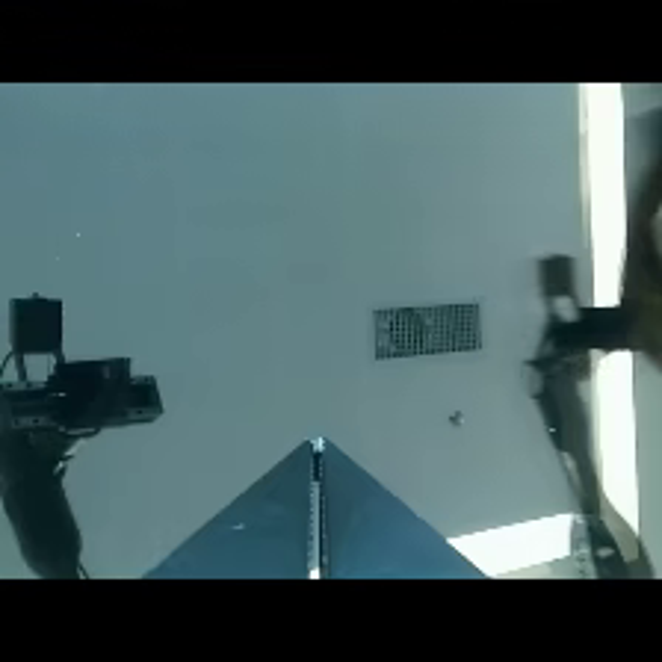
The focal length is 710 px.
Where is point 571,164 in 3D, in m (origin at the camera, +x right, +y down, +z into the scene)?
(0.172, -0.118, 0.466)

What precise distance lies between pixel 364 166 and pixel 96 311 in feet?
0.57

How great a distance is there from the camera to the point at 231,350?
0.39 metres

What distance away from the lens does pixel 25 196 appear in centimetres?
35.3

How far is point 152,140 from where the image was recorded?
374 mm

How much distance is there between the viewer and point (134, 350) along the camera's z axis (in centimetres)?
37.2

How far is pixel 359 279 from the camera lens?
416 millimetres

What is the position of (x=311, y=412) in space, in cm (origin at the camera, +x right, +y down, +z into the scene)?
(0.1, 3.9, 40.7)

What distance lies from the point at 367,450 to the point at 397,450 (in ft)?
0.06

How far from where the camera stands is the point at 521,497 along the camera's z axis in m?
0.46

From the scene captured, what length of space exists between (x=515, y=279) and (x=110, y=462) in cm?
27.0

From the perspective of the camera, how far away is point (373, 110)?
417 mm

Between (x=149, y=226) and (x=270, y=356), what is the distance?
9.6 centimetres

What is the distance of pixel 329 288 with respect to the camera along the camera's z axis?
1.344ft

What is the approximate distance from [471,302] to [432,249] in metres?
0.04

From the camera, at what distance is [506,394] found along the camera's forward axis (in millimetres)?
453

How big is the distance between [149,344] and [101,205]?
0.08 m

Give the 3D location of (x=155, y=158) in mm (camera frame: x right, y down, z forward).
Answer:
(-82, -98, 375)
